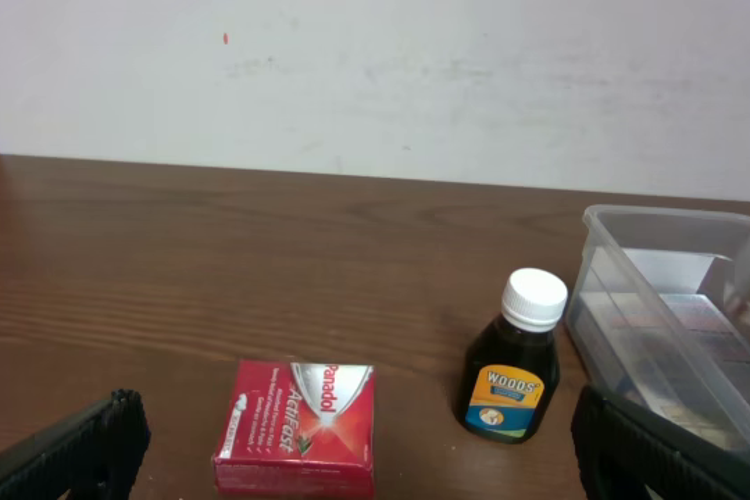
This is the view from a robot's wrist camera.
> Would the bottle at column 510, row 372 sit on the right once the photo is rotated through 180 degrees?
no
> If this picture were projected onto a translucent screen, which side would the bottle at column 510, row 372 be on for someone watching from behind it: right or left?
left
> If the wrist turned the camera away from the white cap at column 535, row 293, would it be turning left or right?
left
